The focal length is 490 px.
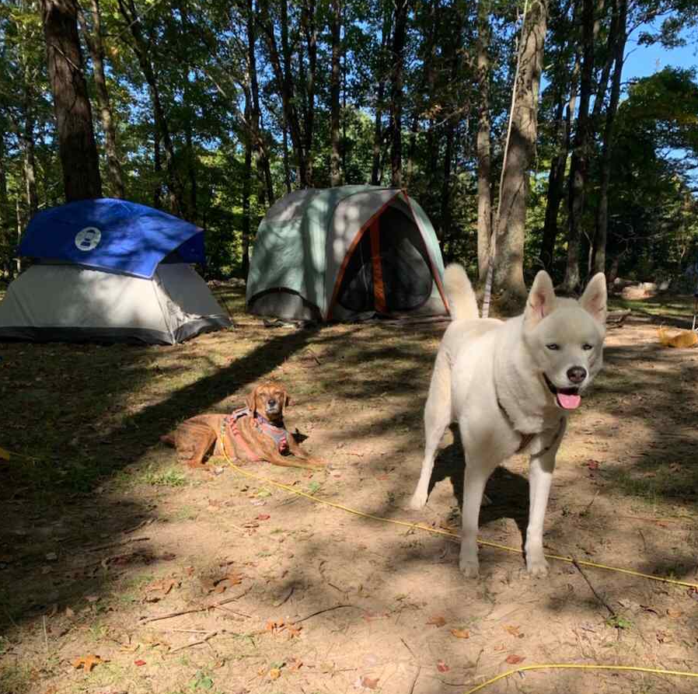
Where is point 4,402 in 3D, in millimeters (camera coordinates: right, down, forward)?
(-4049, 659, 5689)

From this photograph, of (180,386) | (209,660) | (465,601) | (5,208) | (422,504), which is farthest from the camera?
(5,208)

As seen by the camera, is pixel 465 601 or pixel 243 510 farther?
pixel 243 510

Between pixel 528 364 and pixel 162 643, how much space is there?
216 centimetres

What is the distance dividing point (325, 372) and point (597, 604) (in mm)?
5060

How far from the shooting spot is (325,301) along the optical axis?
1034 cm

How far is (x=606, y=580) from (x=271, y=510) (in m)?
2.17

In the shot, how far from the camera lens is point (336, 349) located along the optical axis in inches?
331

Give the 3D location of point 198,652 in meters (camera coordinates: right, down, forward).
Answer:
(-0.69, 1.39, 2.20)

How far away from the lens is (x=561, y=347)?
7.26ft

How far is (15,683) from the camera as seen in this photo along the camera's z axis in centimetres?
199

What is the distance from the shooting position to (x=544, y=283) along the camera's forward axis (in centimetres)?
228

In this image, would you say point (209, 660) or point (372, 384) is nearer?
point (209, 660)

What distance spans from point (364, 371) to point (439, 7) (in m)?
18.2

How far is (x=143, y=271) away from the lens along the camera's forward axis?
26.9 ft

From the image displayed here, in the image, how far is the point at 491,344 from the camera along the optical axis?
2.74 metres

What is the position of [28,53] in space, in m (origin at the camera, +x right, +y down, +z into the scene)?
(-12.06, -11.04, 18.40)

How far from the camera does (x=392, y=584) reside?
2705 mm

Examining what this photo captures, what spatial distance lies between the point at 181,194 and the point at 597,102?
19.5 metres

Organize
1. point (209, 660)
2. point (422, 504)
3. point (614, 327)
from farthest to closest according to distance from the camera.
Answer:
point (614, 327) > point (422, 504) > point (209, 660)

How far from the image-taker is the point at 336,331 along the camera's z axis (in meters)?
9.72

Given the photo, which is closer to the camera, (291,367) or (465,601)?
(465,601)

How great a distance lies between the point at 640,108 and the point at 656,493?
18746 millimetres
